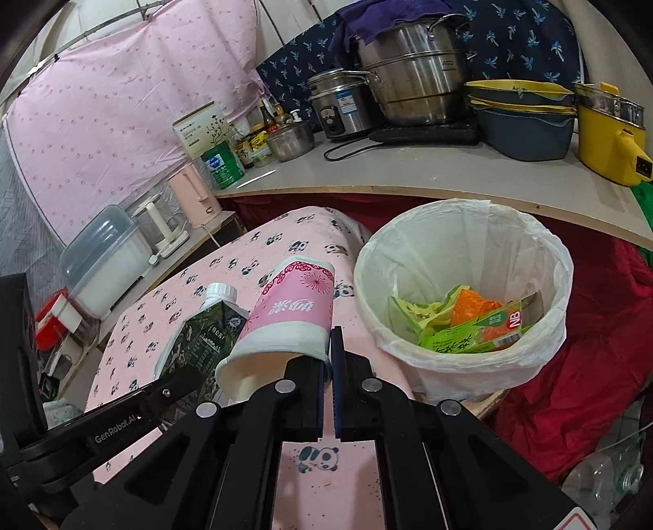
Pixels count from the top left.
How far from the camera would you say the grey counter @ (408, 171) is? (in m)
Roughly 0.416 meters
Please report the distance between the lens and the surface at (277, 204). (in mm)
Roughly 744 millimeters
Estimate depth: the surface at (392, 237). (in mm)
Roughly 343 millimeters
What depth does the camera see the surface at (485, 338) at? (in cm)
Roughly 21.7 centimeters
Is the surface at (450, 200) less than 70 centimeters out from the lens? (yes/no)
Yes
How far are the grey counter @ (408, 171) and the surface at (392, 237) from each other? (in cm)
Roughly 16.3 centimeters
